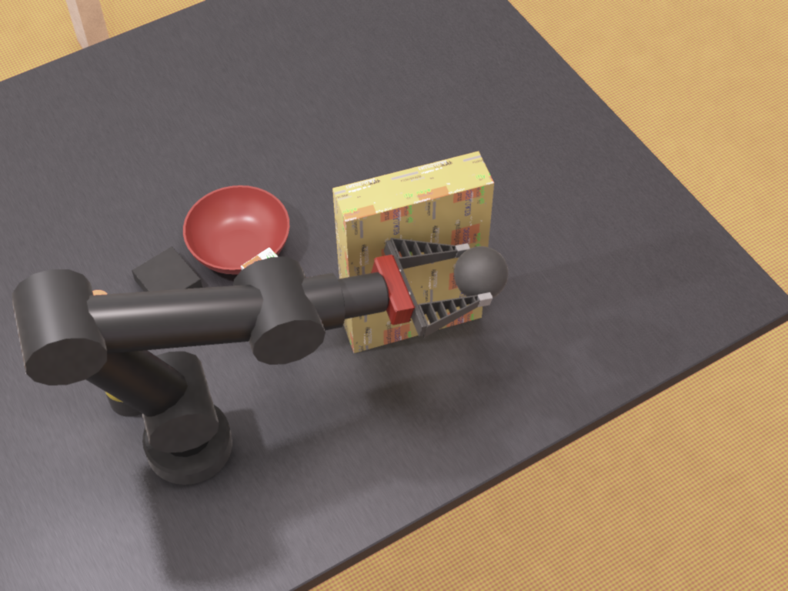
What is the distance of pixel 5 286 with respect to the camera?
176.8 cm

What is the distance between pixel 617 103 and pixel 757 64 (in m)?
0.406

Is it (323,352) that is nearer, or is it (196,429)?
(196,429)

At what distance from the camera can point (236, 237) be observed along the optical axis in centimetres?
181.0

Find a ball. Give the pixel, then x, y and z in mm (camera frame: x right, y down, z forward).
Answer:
[481, 272], at (105, -28, 1481)

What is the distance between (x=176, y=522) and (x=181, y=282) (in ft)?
1.167

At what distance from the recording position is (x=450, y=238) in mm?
1554

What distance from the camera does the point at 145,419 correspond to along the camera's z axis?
149.0 centimetres

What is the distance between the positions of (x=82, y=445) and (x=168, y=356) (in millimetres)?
212

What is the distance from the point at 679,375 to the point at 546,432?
0.679ft

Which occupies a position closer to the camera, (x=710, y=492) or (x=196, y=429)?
(x=196, y=429)

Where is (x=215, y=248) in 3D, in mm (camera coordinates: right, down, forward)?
(-260, -69, 1798)

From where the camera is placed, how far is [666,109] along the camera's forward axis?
10.360 feet

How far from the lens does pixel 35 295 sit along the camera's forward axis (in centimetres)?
130.2

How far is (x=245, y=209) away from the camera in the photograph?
182.2 centimetres

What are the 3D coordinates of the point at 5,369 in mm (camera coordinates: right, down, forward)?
(-532, 102, 1689)

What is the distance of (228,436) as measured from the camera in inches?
62.67
